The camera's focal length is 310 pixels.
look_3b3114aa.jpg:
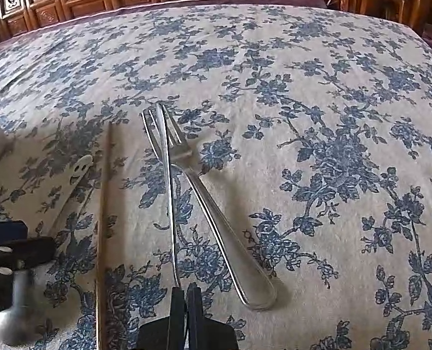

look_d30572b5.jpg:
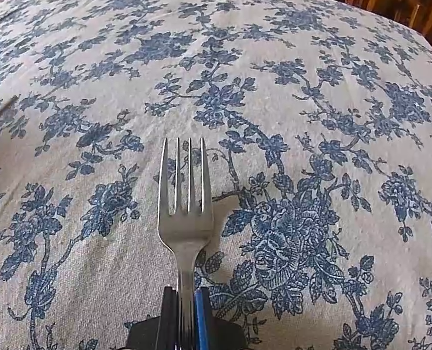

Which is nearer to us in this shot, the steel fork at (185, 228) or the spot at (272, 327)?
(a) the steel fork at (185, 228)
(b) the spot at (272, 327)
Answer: (b) the spot at (272, 327)
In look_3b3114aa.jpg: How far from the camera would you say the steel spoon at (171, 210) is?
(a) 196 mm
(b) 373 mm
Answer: (a) 196 mm
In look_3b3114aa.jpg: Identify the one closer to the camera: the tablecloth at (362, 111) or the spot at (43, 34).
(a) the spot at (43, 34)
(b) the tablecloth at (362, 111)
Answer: (b) the tablecloth at (362, 111)
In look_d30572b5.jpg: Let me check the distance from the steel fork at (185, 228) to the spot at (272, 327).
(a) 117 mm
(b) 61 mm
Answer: (b) 61 mm
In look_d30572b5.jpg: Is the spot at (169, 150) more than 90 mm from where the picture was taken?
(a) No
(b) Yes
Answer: (b) Yes
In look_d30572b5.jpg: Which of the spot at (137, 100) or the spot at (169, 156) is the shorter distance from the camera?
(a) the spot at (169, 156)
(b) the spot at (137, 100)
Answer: (a) the spot at (169, 156)
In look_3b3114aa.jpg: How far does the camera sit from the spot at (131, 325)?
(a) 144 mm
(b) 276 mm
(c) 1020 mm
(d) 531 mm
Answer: (a) 144 mm
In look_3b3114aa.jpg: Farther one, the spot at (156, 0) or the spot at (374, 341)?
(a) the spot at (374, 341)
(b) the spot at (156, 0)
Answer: (b) the spot at (156, 0)
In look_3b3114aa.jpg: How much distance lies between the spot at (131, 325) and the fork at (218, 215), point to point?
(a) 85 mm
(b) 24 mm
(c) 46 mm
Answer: (a) 85 mm
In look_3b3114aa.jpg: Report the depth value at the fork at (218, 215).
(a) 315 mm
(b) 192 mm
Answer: (b) 192 mm
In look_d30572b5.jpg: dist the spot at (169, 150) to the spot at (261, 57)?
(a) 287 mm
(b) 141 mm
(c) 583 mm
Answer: (b) 141 mm
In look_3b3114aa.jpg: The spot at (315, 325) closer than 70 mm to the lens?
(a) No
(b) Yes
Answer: (a) No
